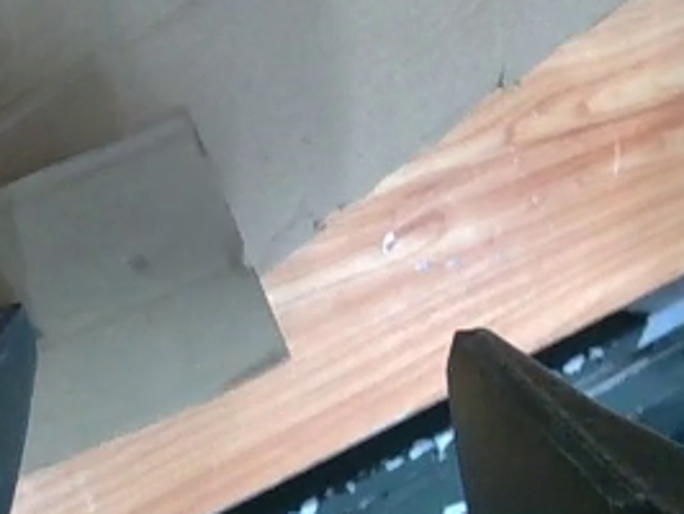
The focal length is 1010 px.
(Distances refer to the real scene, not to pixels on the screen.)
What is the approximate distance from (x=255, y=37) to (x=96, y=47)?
0.029 meters

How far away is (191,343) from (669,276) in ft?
0.621

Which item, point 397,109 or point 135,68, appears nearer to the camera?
point 135,68

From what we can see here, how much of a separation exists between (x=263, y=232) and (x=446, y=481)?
0.427 ft

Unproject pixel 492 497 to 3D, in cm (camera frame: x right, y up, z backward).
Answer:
(1.8, -2.9, -12.5)

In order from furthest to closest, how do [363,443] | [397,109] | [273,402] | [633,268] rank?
1. [633,268]
2. [363,443]
3. [273,402]
4. [397,109]

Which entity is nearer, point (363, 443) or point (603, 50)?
point (603, 50)

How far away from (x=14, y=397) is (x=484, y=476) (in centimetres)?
6.4

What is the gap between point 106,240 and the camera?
0.153 metres

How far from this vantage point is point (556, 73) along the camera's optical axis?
0.729 ft

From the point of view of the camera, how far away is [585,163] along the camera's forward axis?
249 millimetres

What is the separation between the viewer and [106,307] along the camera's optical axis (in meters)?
0.158

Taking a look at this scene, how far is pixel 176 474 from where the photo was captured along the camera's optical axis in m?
0.205

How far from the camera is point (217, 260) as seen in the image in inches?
6.57

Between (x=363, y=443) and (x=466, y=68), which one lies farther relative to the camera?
(x=363, y=443)

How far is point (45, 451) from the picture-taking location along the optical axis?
0.166 meters

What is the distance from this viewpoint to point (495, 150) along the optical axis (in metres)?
0.221

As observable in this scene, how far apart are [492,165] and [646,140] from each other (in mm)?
60

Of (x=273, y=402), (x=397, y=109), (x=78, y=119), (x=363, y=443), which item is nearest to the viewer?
(x=78, y=119)

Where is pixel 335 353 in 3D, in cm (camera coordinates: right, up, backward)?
(-0.2, -2.1, -22.0)

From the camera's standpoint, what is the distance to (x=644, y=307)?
0.323 m

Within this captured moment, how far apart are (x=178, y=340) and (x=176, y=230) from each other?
0.021m

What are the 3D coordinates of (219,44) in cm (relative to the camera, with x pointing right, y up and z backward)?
(-1.9, 3.3, -15.6)
